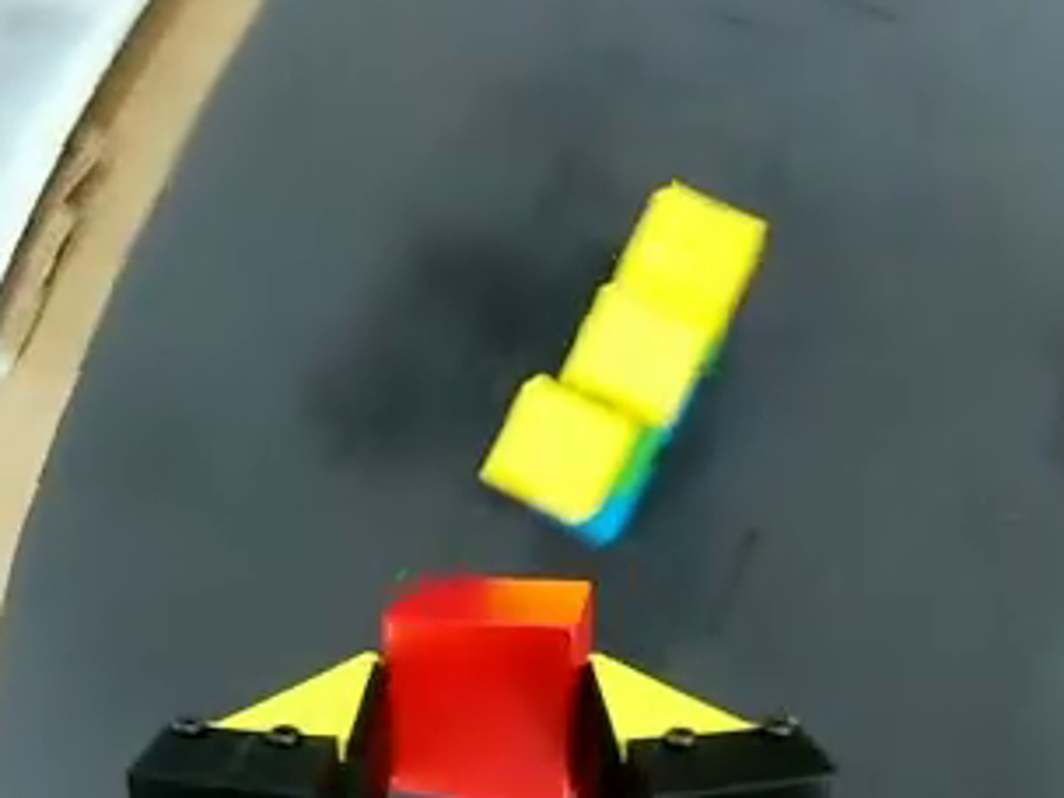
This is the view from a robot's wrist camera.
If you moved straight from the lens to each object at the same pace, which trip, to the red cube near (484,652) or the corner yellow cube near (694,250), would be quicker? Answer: The red cube.
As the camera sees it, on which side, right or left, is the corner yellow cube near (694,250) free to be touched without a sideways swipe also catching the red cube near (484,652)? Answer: Right.
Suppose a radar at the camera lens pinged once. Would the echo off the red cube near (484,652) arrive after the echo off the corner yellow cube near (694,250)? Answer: No.
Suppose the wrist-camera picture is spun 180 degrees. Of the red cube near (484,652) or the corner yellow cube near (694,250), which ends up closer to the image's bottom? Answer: The corner yellow cube.
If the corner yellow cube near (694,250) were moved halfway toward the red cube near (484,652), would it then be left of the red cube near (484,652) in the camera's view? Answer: No.
